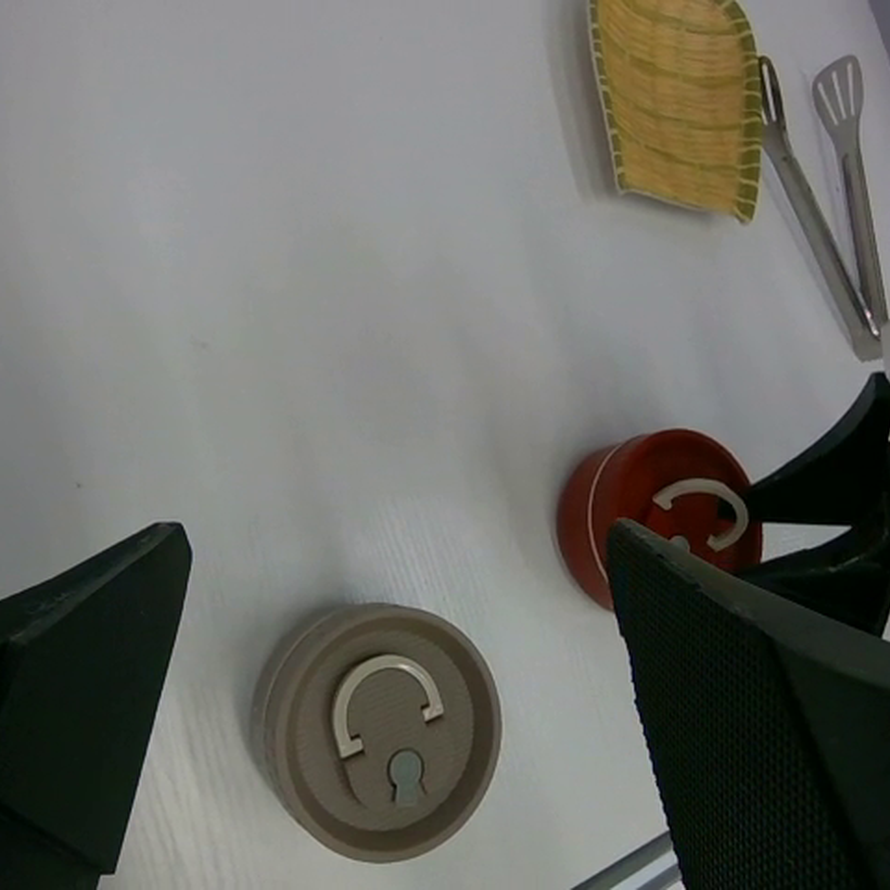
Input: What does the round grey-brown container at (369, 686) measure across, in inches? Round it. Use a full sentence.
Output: The estimated width of the round grey-brown container at (369, 686) is 5 inches.
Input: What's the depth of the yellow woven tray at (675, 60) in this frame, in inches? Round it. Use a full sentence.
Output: Looking through the camera, the yellow woven tray at (675, 60) is about 23 inches away.
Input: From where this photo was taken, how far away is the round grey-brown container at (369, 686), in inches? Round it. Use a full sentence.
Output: The round grey-brown container at (369, 686) appears at a camera distance of 13 inches.
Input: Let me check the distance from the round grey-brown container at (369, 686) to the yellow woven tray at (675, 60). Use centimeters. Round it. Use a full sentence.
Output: Going straight from the round grey-brown container at (369, 686) to the yellow woven tray at (675, 60) covers 55 centimeters.
